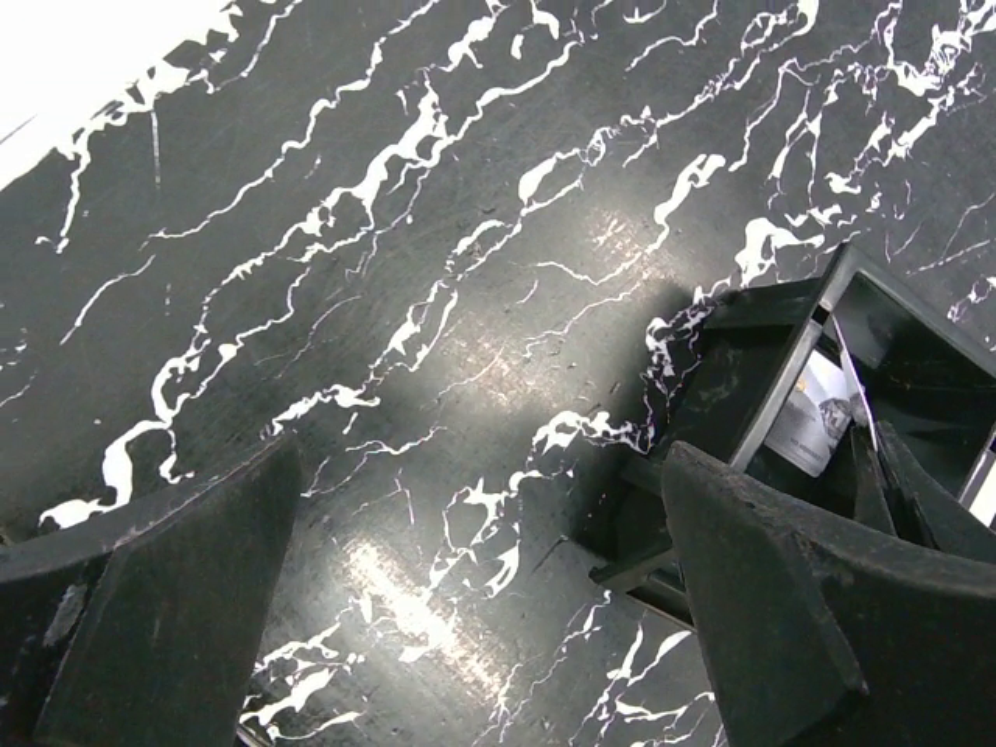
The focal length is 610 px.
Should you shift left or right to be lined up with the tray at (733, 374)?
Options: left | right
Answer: right
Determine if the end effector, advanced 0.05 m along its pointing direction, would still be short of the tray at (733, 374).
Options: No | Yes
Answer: Yes
